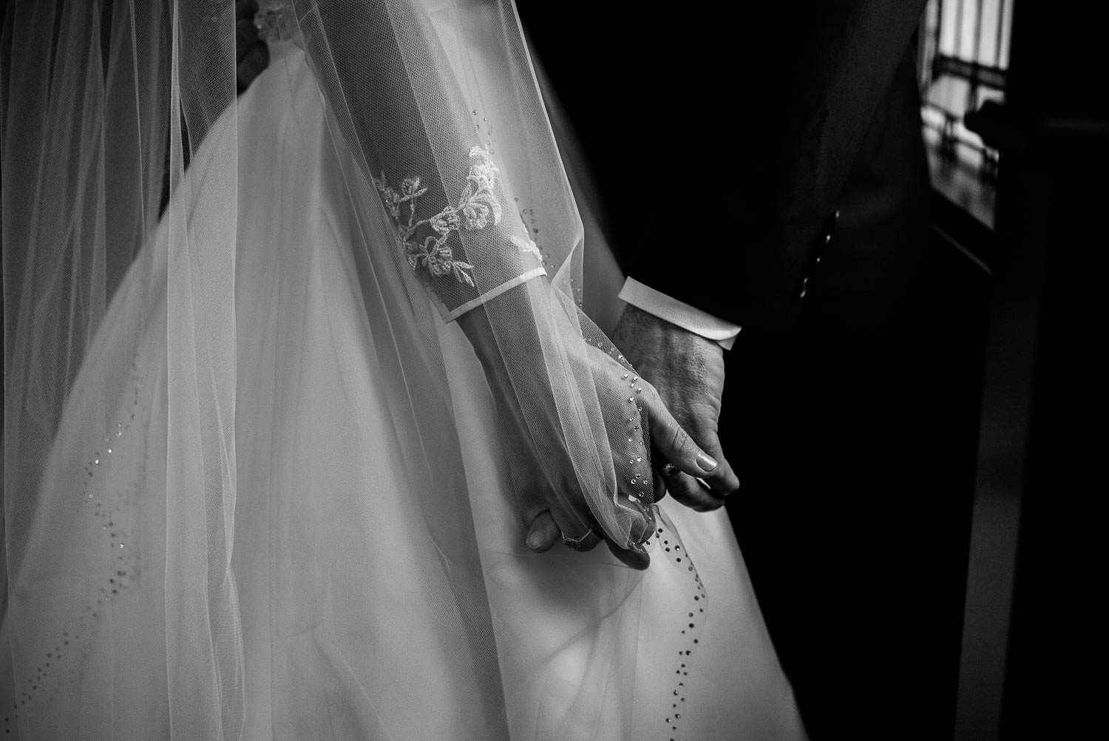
[INFO] the white shirt cuff seen at (x=679, y=313) actual length (millimeters): 85
